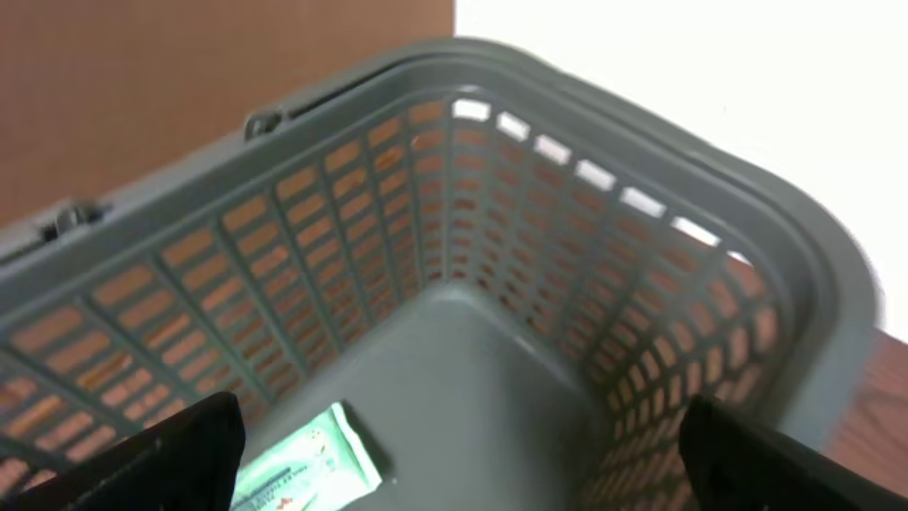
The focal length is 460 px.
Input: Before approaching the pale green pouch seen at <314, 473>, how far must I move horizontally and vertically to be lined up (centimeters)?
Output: Left 10.9 centimetres, down 23.0 centimetres.
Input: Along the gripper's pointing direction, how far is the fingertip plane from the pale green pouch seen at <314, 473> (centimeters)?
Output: 17.0 centimetres.
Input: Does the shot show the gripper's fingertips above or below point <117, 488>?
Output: Above.
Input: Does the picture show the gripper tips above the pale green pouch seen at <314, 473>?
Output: Yes.
